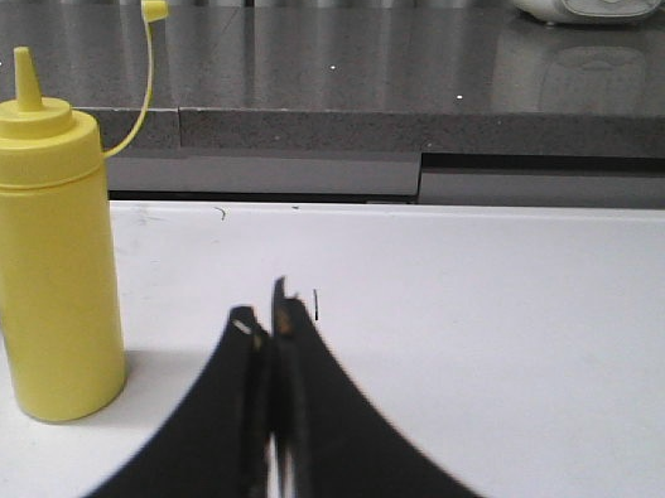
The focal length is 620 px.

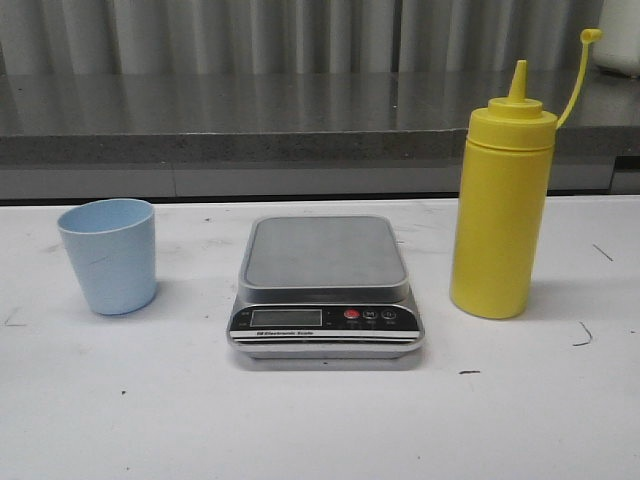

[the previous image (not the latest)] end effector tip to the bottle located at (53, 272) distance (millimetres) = 220
